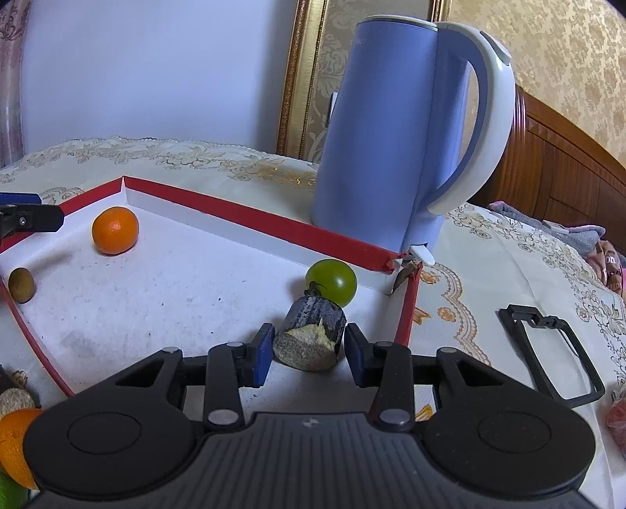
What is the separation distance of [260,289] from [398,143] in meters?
0.164

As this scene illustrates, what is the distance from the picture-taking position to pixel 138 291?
187mm

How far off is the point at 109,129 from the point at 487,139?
3.694ft

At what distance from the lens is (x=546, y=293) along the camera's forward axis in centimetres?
26.8

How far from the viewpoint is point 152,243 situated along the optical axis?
0.772 feet

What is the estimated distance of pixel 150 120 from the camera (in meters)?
0.801

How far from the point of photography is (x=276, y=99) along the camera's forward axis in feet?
2.570

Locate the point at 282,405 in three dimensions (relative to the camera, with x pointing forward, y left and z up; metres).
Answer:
(0.138, 0.014, -0.075)

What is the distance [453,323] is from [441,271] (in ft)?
0.250

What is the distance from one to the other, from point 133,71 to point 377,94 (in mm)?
949

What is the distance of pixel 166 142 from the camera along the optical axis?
55.2 cm

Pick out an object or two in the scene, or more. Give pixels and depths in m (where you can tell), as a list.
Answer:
- green round fruit (333, 282): 0.184 m
- red-rimmed tray (250, 215): 0.243 m
- small brown fruit (22, 285)
- tablecloth (489, 251): 0.332 m

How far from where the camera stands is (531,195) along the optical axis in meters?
0.736

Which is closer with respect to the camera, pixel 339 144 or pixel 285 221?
pixel 285 221

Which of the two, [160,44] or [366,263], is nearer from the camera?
[366,263]

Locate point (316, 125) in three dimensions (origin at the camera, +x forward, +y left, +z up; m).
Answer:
(0.745, -0.021, 0.369)

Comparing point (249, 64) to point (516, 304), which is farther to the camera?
point (249, 64)

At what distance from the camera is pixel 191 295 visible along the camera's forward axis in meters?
0.194
